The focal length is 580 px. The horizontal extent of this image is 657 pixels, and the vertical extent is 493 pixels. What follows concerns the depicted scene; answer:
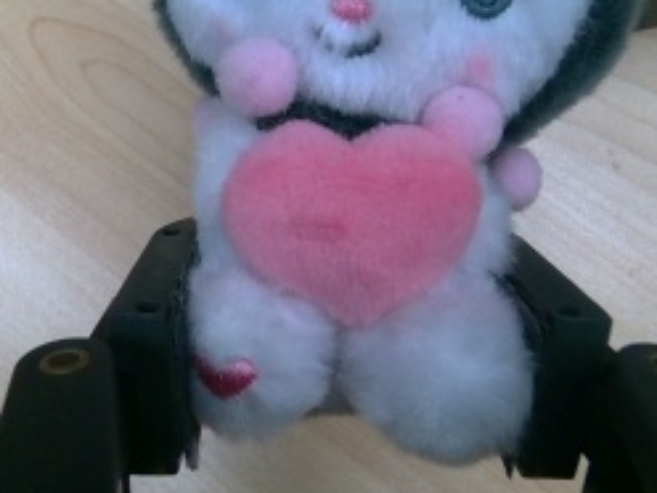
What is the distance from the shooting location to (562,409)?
7.9cm

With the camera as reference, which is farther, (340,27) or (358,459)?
(358,459)

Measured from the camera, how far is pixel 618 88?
188mm

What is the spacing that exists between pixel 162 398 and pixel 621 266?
0.523 feet

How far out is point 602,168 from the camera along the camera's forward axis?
187 mm

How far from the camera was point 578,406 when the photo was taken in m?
0.08

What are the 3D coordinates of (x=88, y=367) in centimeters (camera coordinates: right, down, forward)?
(-3.0, 1.5, 6.9)

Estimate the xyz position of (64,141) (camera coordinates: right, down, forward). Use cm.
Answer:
(-8.2, -3.2, 17.2)

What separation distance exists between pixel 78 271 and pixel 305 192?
12.7 cm

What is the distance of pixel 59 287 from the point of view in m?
0.17

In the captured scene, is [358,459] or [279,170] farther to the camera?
[358,459]

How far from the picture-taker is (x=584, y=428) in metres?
0.08

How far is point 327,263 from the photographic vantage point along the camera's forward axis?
0.07 m

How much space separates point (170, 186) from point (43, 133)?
1.69 inches

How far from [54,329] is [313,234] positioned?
0.13 metres

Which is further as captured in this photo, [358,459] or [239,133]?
[358,459]

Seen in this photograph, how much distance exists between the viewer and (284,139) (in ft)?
0.23
